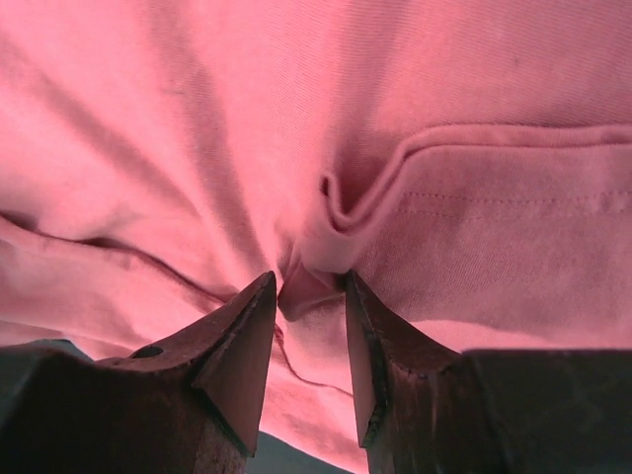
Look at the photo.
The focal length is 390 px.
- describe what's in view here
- A pinkish-red cloth fills most of the frame, with folds and hemmed edges running across it. Two dark gripper fingers reach in from the bottom, right by a bunched-up bit of the fabric. A dark surface shows at the bottom and lower left.
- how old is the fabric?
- can't tell from a photo
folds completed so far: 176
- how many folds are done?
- 176 folds
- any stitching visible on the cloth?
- Yes, a line of stitching runs along the hem on the right side.
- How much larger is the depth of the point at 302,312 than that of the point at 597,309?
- Approximately 35mm
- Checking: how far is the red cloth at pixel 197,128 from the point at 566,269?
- Approximately 125mm
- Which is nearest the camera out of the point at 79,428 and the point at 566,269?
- The point at 79,428
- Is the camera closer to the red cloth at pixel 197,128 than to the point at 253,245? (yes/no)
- Yes
